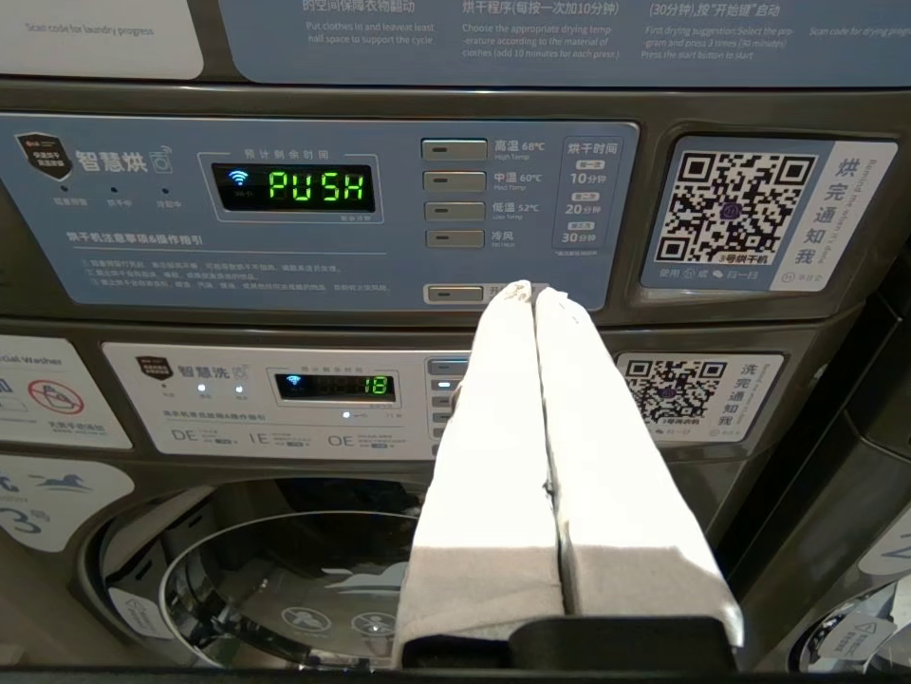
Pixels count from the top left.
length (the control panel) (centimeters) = 28.1
